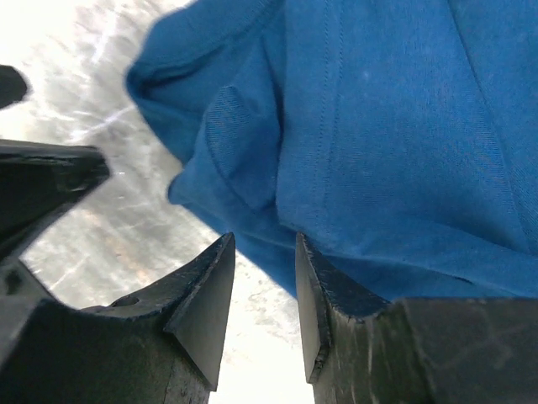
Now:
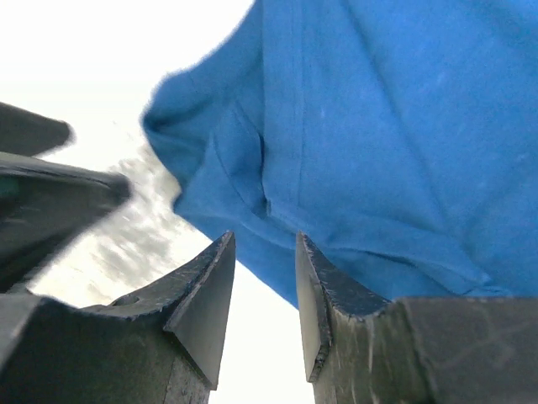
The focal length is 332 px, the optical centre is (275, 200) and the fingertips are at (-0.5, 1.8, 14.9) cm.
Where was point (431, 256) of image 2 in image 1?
[503, 279]
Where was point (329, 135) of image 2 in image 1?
[374, 107]
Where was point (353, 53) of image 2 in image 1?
out of view
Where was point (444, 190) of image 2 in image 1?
[526, 188]
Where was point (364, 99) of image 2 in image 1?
[429, 56]
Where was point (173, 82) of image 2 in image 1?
[166, 26]
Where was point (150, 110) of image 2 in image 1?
[135, 65]
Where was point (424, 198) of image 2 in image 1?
[498, 197]
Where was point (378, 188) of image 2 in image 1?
[435, 181]
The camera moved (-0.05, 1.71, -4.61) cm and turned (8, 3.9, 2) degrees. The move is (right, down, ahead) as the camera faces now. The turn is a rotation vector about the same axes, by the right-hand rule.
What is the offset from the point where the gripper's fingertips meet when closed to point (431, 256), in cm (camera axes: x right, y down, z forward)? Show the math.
Same point in image 1: (503, 279)
Lens distortion: small
Without the rotation = (503, 279) rotated by (-8, -3.9, -2) degrees = (483, 317)
Parallax in y = 317 - 256 = 61 px
Pixels from centre = 317 - 200 = 117 px
Depth = (focal length * move down - pixels from centre * move ahead) / parallax = (332 * 1.71 - 117 * (-4.61)) / 61 = (567.72 - (-539.37)) / 61 = 1107.09 / 61 = 18.1 cm
Right of the camera = (x - centre x) * depth / focal length = (431 - 275) * 18.1 / 332 = 8.5 cm
Down from the camera = (y - centre y) * depth / focal length = (256 - 200) * 18.1 / 332 = 3.1 cm
From the fingertips = (right, down, depth) - fingertips = (8.5, 3.1, 18.1) - (-0.5, 1.8, 14.9) = (9.0, 1.3, 3.2) cm
Would the fingertips close on that exact spot? no
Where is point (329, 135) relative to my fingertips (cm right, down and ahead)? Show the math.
Same point in image 1: (374, 107)
Lens distortion: small
Without the rotation = (374, 107) rotated by (-8, -3.9, -2) degrees = (345, 154)
Parallax in y = 154 - 135 = 19 px
Pixels from centre = 154 - 200 = -46 px
Depth = (focal length * move down - pixels from centre * move ahead) / parallax = (332 * 1.71 - (-46) * (-4.61)) / 19 = (567.72 - 212.06) / 19 = 355.66 / 19 = 18.7 cm
Right of the camera = (x - centre x) * depth / focal length = (329 - 275) * 18.7 / 332 = 3.0 cm
Down from the camera = (y - centre y) * depth / focal length = (135 - 200) * 18.7 / 332 = -3.7 cm
From the fingertips = (right, down, depth) - fingertips = (3.0, -3.7, 18.7) - (-0.5, 1.8, 14.9) = (3.5, -5.5, 3.8) cm
Would the fingertips close on that exact spot? no
